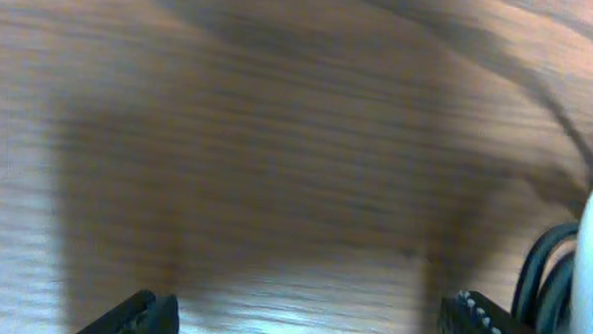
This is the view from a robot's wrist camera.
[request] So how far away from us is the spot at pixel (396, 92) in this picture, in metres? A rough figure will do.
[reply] 0.11 m
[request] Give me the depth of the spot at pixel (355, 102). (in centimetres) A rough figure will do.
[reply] 11 cm
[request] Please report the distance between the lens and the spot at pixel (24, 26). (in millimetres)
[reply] 93 mm
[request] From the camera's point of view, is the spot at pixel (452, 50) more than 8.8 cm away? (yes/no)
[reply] yes
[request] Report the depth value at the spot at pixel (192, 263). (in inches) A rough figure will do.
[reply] 4 in
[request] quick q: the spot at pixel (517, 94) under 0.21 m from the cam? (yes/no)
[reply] yes
